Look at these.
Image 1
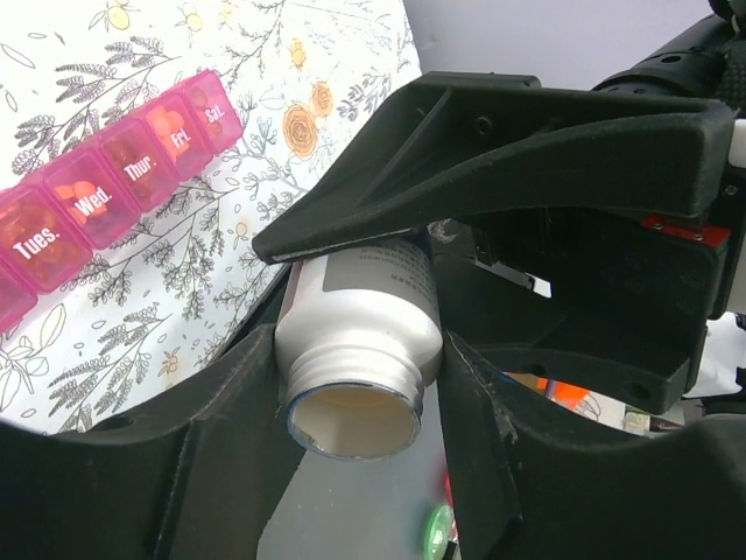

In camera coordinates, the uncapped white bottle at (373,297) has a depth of 4.7 inches.
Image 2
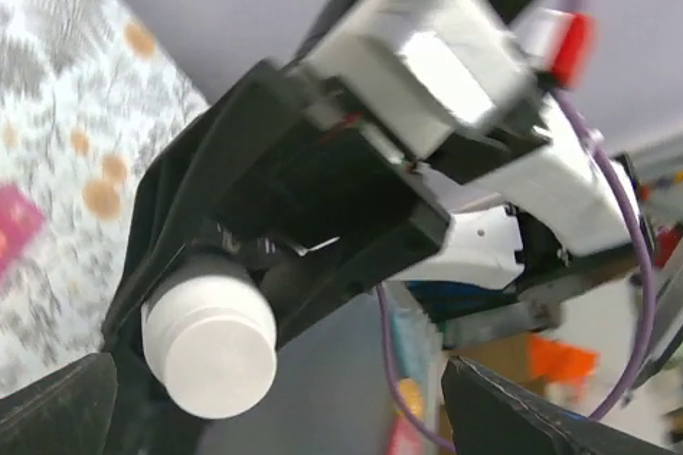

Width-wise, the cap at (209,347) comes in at 1.9 inches.
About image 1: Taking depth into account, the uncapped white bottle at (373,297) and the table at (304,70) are 11.1 inches apart.
